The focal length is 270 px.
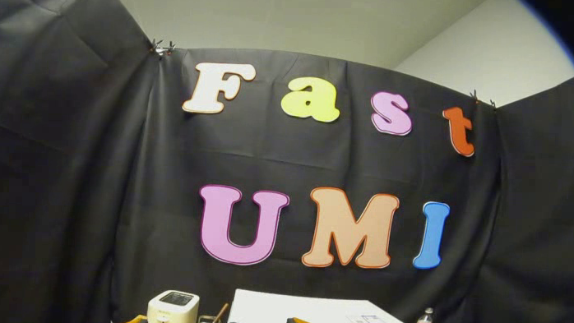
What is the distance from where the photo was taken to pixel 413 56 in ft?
7.584

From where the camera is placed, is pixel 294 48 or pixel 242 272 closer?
pixel 242 272

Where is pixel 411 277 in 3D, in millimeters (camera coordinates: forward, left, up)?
(880, -533, -478)

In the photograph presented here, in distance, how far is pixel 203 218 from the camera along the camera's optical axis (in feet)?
2.824

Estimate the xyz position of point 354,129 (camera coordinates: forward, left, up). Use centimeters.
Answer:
(104.7, -27.6, 15.2)

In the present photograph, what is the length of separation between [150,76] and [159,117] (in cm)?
27.6

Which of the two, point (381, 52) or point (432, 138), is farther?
point (381, 52)

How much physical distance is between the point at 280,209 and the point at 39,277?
0.797m

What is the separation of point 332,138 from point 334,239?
0.428m

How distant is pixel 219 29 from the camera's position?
2.299m

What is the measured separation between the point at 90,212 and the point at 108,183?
0.445ft

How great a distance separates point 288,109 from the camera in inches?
41.81

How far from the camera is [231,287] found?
2.596 ft

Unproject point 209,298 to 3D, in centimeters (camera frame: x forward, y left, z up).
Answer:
(77.0, 25.1, -54.1)

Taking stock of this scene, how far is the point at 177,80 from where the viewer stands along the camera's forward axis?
1.089m

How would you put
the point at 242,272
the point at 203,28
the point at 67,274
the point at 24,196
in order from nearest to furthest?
1. the point at 24,196
2. the point at 67,274
3. the point at 242,272
4. the point at 203,28

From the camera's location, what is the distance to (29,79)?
372 mm

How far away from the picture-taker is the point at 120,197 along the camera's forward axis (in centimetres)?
79.3

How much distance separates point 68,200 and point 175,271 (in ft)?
1.539

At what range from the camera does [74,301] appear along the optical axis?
0.508m

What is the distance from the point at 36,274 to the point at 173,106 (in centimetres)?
88.4

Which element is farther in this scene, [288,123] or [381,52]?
[381,52]

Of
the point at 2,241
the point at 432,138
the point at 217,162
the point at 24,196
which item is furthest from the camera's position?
the point at 432,138
